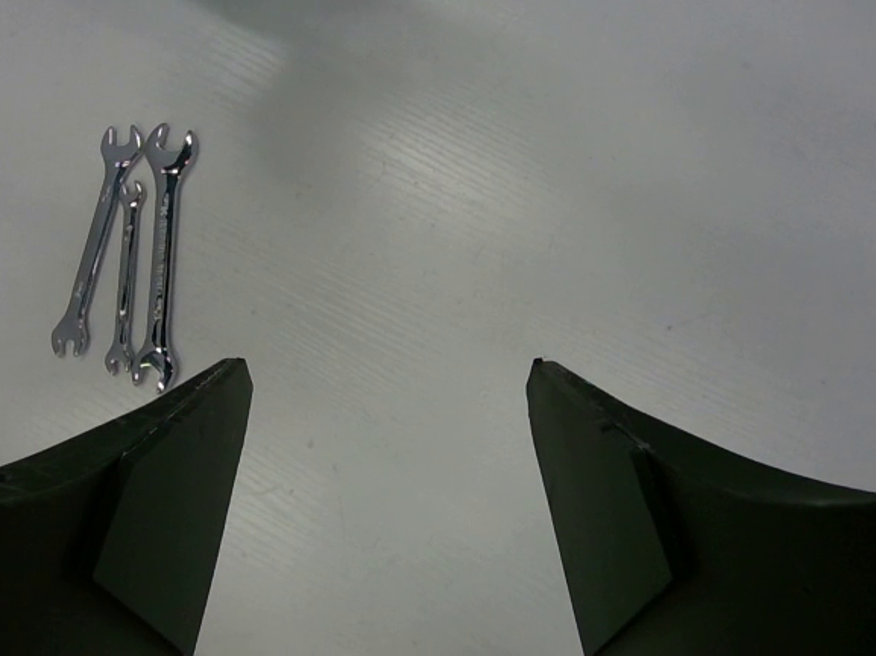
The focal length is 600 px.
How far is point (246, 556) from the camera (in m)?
0.311
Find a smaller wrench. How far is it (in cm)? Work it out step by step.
Position in the image: (119, 359)
Opposite edges: (117, 373), (135, 181)
Span in pixels = √((135 - 117)² + (373 - 181)²) = 193 px
True span ≈ 10.8 cm
Depth = focal length · true span / span in pixels = 600 · 10.8 / 193 = 33.6 cm
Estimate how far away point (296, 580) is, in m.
0.306
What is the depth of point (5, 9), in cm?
36.1
